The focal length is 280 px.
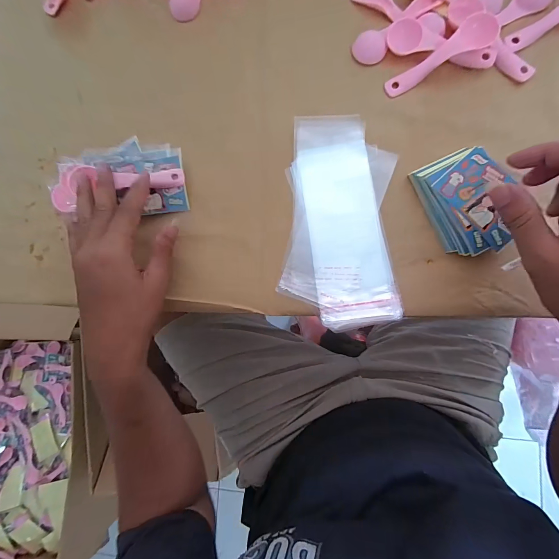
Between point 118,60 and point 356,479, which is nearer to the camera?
point 356,479

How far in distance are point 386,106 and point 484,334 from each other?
1.246 ft

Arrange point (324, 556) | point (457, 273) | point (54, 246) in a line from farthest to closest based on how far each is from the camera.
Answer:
1. point (54, 246)
2. point (457, 273)
3. point (324, 556)

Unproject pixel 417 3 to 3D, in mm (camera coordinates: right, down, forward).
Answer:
(150, -300, 306)

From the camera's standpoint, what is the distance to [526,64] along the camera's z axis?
0.960 ft

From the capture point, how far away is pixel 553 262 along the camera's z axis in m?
0.194

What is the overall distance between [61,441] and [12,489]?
17.7 centimetres

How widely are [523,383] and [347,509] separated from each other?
1.342 feet

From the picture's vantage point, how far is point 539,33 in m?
0.294

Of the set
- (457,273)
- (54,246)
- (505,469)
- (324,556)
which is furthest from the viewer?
(505,469)

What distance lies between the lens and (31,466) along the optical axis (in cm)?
79.9

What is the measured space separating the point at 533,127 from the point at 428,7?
0.173m

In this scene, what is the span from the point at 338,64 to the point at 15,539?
4.348 feet

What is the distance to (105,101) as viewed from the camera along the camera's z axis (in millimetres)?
343

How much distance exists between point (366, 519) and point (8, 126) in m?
0.572

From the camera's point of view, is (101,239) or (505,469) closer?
(101,239)

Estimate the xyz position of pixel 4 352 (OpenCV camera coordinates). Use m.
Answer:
(-0.814, 0.215, 0.835)

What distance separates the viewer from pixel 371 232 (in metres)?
0.293

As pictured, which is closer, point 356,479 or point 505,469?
point 356,479

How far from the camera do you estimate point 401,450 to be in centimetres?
31.9

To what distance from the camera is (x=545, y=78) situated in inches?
11.56

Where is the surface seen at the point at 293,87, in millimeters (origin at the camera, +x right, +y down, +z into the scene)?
(16, -219, 323)

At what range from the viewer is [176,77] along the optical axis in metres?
0.338
